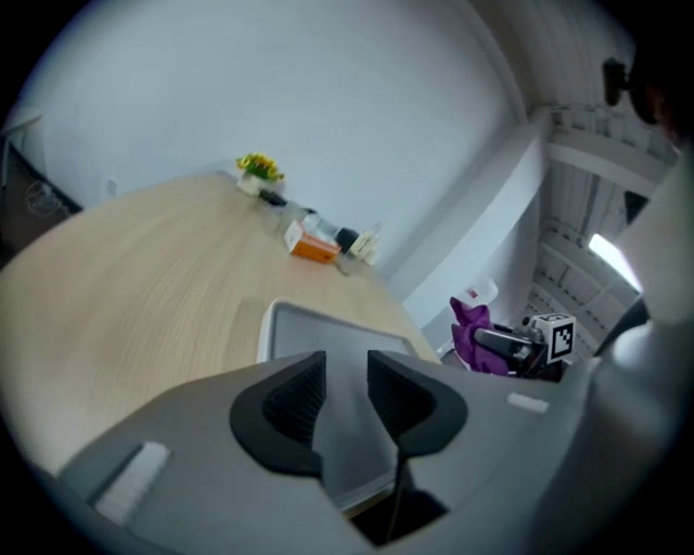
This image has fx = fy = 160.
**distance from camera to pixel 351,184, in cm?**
about 83.9 centimeters

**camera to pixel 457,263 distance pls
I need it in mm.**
about 1109 millimeters

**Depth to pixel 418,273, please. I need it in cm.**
about 117.4 centimeters

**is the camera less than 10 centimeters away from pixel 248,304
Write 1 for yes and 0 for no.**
0

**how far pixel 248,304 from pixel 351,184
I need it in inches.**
about 33.0 inches

